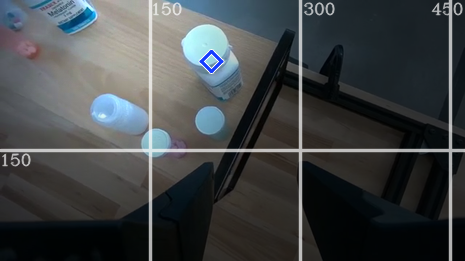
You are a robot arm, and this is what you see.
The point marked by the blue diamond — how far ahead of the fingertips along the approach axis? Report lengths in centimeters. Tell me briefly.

About 11.0 cm along the axis.

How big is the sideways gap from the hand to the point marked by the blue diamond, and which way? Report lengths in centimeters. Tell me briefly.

About 3.3 cm to the left, I think.

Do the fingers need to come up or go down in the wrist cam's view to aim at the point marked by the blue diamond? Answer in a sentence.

Shift up.

